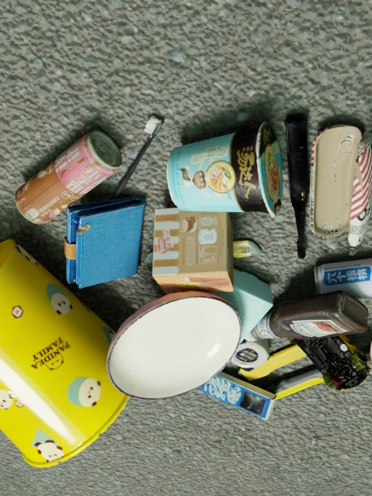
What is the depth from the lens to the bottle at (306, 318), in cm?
88.9
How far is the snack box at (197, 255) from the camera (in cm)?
82.0
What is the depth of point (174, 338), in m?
0.840
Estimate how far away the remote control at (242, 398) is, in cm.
104.1
